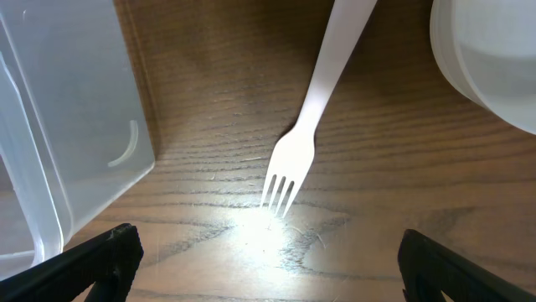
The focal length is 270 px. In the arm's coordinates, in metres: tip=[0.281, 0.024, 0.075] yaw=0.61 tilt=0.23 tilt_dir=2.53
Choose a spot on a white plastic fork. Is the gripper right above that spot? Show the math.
White plastic fork: at (291, 160)
Spot straight below the gripper: (276, 175)
Gap right in the image ≈ 0.009 m
Gap up in the image ≈ 0.012 m
Image right, in the arm's axes = (cos(yaw), sin(yaw)) = (cos(0.61), sin(0.61)) = (0.820, 0.573)
Image up, in the arm's axes = (-sin(yaw), cos(yaw)) = (-0.573, 0.820)
Move = gap right × image right + gap up × image up = 0.009 × (0.820, 0.573) + 0.012 × (-0.573, 0.820) = (0.001, 0.015) m
Goal = tip + move = (0.281, 0.024) + (0.001, 0.015) = (0.282, 0.039) m
Distance to move = √(0.001² + 0.015²) = 0.015 m
Lined up (within 0.02 m)? 0.015 < 0.02, so yes
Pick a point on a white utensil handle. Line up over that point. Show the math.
White utensil handle: at (341, 28)
Spot straight below the gripper: (276, 175)
Gap right in the image ≈ 0.035 m
Gap up in the image ≈ 0.089 m
Image right, in the arm's axes = (cos(yaw), sin(yaw)) = (cos(0.61), sin(0.61)) = (0.820, 0.573)
Image up, in the arm's axes = (-sin(yaw), cos(yaw)) = (-0.573, 0.820)
Move = gap right × image right + gap up × image up = 0.035 × (0.820, 0.573) + 0.089 × (-0.573, 0.820) = (-0.022, 0.093) m
Goal = tip + move = (0.281, 0.024) + (-0.022, 0.093) = (0.259, 0.117) m
Distance to move = √((-0.022)² + 0.093²) = 0.096 m
Lined up already (within 0.02 m)? 0.096 ≥ 0.02, so no
